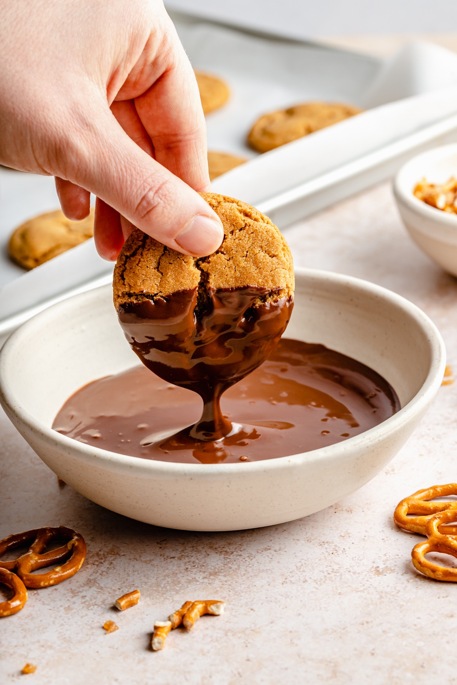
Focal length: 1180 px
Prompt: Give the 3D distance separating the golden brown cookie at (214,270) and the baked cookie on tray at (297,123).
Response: They're about 38.7 cm apart.

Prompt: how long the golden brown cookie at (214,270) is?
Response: About 5.4 cm.

